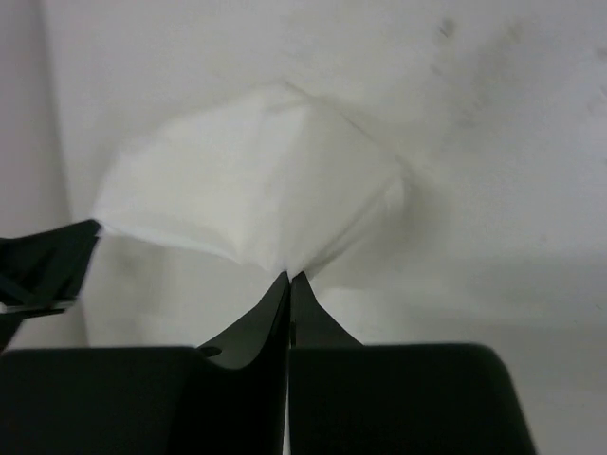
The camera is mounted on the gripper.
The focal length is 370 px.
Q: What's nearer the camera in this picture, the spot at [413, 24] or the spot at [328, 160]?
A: The spot at [413, 24].
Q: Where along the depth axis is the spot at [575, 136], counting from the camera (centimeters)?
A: 15cm.
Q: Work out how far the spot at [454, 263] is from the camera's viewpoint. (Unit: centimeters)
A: 19cm.
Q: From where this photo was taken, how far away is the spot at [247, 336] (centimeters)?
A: 8cm.
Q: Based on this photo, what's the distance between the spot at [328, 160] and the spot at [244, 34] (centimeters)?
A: 13cm.
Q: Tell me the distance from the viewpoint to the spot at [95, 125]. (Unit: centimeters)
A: 54cm.
